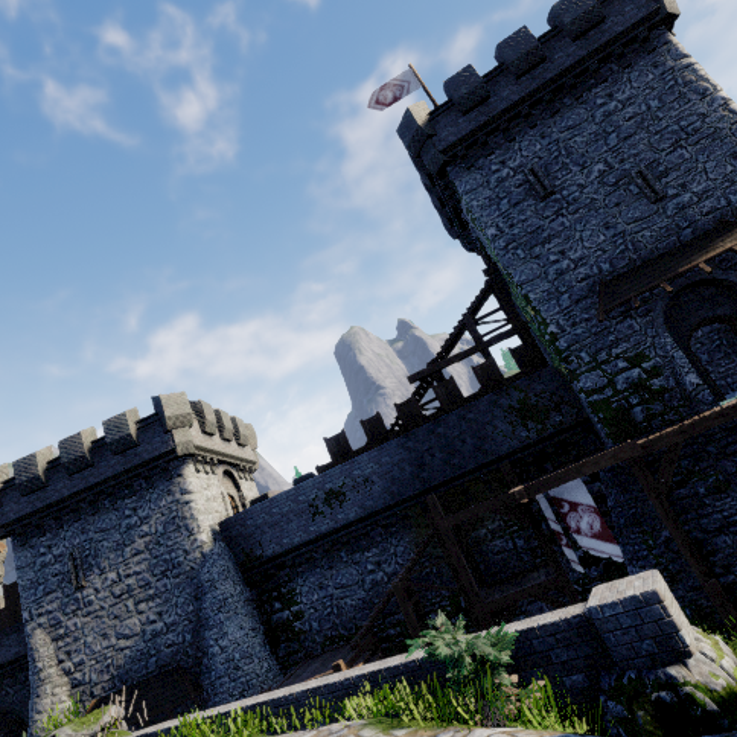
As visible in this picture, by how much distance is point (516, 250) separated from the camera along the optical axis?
2067 centimetres

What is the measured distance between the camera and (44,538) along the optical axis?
23440 millimetres

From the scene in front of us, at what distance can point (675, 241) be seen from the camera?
18692 millimetres

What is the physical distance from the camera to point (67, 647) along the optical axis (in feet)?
71.9

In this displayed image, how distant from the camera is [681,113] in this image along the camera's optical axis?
761 inches

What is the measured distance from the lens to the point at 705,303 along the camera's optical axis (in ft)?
61.7

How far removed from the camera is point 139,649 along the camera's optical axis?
2156 centimetres

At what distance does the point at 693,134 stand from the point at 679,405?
406 inches

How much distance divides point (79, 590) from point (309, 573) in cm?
1098

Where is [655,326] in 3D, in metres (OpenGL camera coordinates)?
(10.40, 1.53, -18.41)

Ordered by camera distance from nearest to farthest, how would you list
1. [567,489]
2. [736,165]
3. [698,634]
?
1. [698,634]
2. [567,489]
3. [736,165]

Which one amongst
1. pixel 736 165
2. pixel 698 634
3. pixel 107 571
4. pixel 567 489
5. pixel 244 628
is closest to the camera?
pixel 698 634

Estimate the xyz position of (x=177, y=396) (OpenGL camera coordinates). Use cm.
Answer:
(-975, -144, -2419)

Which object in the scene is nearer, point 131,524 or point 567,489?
point 567,489

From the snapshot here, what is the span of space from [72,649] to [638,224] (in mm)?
30363

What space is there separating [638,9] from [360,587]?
1058 inches

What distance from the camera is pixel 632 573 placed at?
16871 millimetres

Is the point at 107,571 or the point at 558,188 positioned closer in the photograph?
the point at 558,188

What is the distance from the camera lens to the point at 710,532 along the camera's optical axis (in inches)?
639

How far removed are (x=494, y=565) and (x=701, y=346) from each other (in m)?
15.0

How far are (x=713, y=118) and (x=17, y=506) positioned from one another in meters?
34.9

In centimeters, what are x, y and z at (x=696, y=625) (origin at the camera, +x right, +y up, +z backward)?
(984, -774, -1544)
